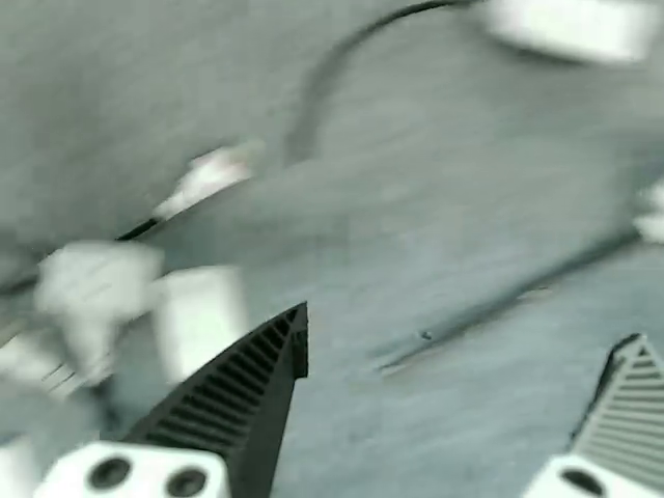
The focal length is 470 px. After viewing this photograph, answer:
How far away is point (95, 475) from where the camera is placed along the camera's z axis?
7.2 centimetres

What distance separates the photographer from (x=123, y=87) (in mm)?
231

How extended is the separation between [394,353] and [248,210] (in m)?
0.091

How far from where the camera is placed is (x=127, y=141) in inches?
9.12

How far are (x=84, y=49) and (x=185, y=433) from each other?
8.66 inches

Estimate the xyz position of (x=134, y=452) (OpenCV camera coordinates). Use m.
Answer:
(-0.030, 0.033, 0.075)

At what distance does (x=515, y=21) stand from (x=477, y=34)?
0.049 ft

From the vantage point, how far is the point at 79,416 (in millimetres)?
227

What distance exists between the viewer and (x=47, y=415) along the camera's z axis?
230 mm

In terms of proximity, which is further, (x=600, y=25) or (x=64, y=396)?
(x=64, y=396)

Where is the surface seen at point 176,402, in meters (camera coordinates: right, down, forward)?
(-0.028, 0.030, 0.091)

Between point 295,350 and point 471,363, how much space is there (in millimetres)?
106

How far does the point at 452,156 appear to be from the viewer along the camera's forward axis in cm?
20.1

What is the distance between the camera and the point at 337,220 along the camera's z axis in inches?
8.23

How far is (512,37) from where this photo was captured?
19.6 centimetres

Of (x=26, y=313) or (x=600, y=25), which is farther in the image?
(x=26, y=313)

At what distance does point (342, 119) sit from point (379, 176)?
0.100 feet

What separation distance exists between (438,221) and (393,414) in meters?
0.085

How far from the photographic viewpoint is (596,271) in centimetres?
19.1

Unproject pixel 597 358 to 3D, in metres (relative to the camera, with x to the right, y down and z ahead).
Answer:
(0.110, 0.046, 0.190)
